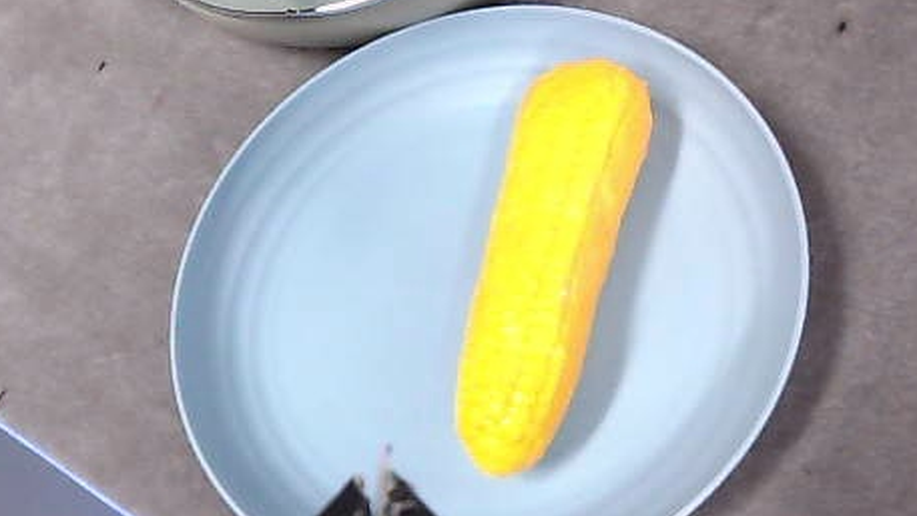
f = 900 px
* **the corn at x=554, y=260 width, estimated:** 0.036 m
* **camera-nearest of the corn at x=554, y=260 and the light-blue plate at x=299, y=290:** the corn
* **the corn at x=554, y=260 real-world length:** 0.129 m
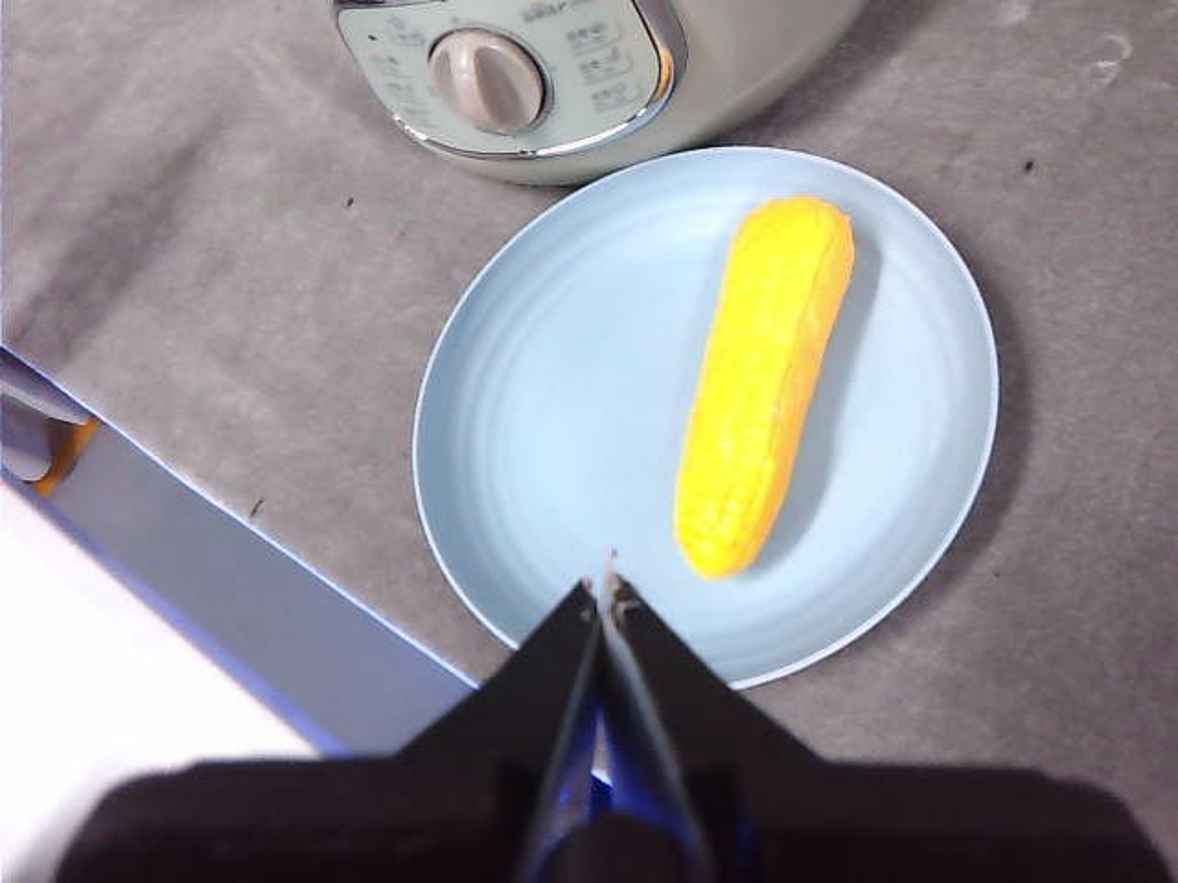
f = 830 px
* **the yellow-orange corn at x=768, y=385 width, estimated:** 0.037 m
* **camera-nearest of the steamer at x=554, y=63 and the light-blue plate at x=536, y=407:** the steamer
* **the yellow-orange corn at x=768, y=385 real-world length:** 0.129 m
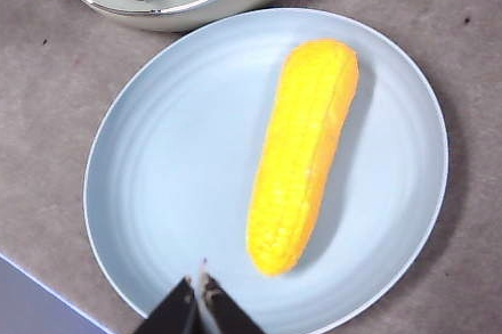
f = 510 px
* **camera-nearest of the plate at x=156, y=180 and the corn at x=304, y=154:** the corn
